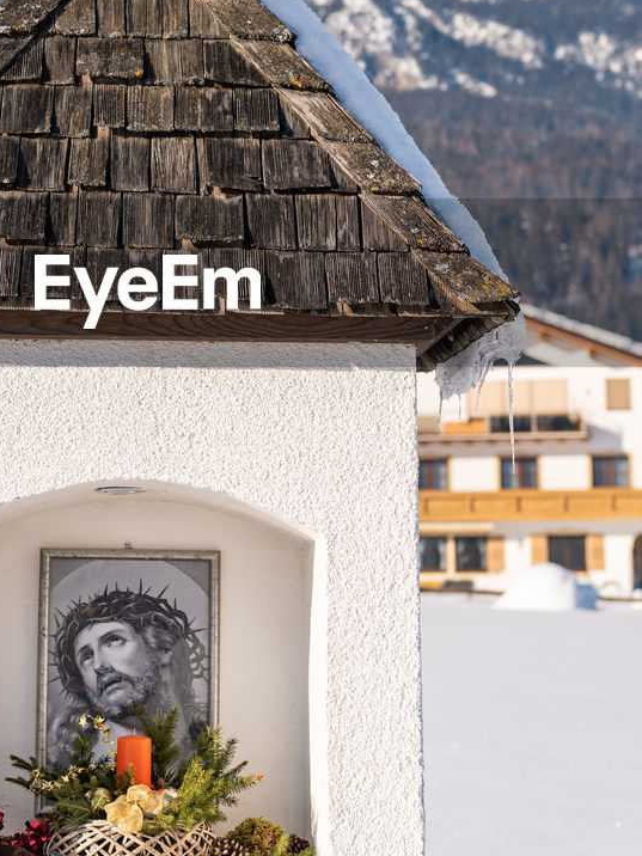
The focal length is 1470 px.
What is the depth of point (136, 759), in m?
4.992
